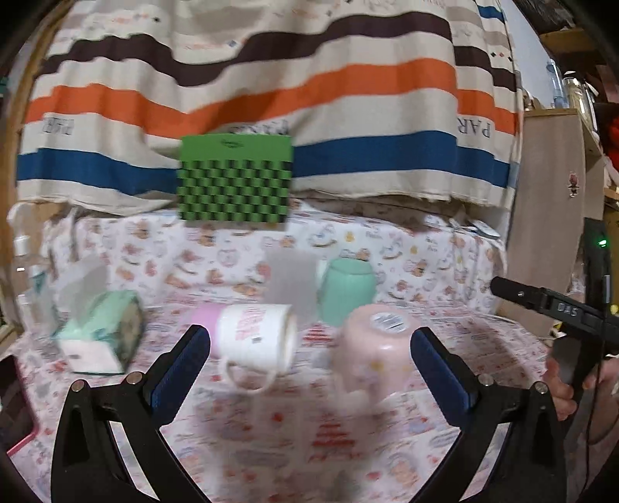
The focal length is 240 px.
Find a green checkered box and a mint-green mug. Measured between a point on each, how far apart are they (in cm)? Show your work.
Green checkered box: at (231, 177), depth ≈ 32.2 cm
Mint-green mug: at (349, 280), depth ≈ 33.8 cm
Gap across the image ≈ 22.8 cm
Depth gap = 33.8 - 32.2 = 1.6 cm
Total distance = sqrt(gap across the image^2 + depth gap^2) = sqrt(22.8^2 + 1.6^2) = 22.9 cm
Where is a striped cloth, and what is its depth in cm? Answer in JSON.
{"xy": [392, 96], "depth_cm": 32.7}
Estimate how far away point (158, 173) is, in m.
0.358
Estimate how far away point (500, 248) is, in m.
0.422
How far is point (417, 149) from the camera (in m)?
0.324
